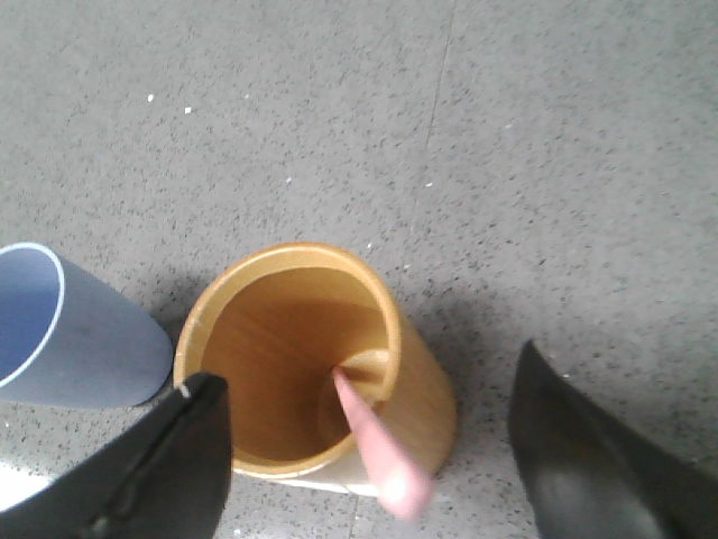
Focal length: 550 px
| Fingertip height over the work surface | 18 cm |
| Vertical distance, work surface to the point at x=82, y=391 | 6 cm |
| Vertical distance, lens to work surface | 30 cm |
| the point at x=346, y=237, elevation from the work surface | 0 cm |
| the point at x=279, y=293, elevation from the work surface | 11 cm |
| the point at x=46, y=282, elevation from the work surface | 8 cm |
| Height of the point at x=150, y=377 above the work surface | 2 cm |
